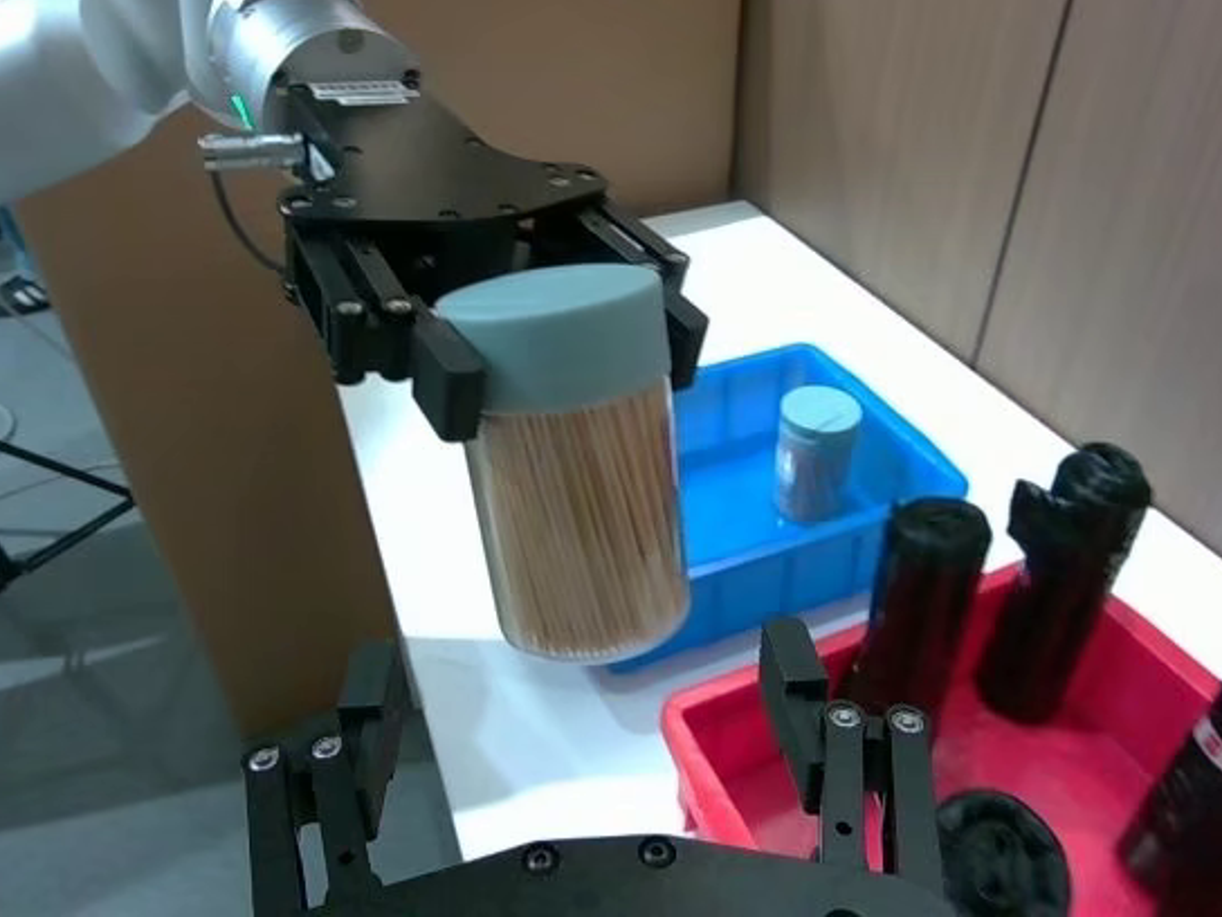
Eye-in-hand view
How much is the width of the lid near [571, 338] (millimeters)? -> Approximately 39mm.
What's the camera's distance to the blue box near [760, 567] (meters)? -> Approximately 0.492m.
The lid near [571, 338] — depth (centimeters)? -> Approximately 17.6cm.
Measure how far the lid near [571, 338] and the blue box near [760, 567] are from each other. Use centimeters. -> Approximately 35.3cm.
